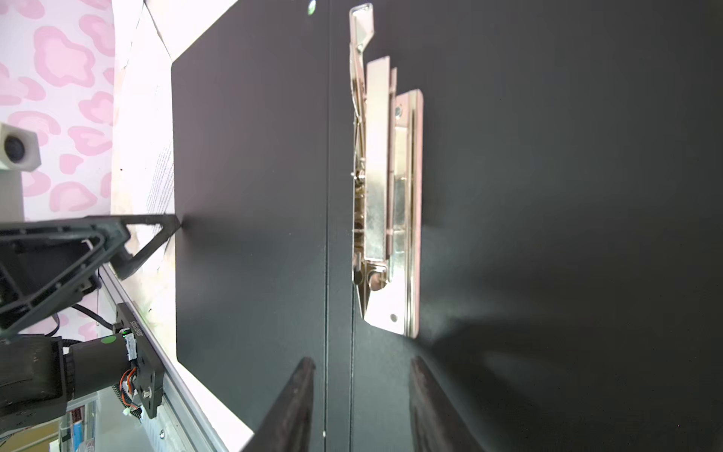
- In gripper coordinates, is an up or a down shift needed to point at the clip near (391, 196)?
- up
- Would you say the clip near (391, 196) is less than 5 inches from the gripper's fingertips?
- yes
